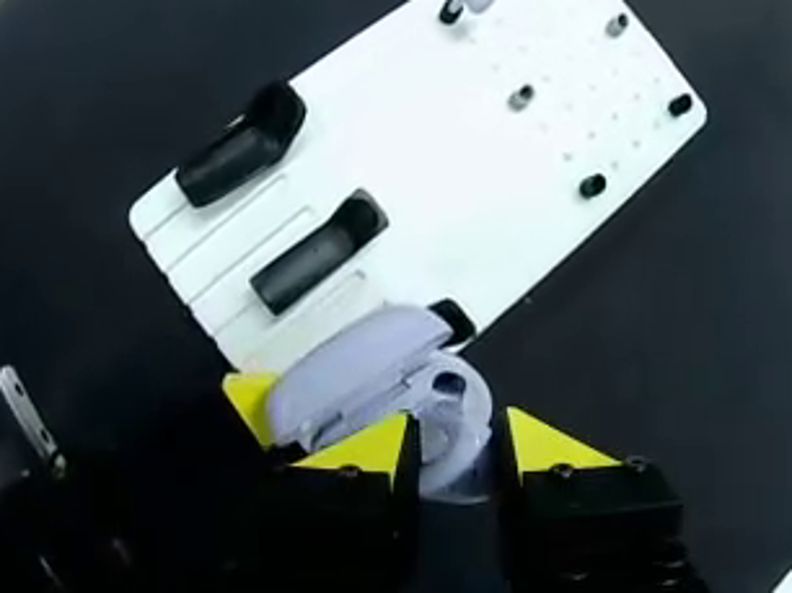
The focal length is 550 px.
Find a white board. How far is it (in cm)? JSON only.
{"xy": [474, 174], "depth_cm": 27.6}
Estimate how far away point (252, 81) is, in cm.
26.0
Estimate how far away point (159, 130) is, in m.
0.246
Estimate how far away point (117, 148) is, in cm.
24.0
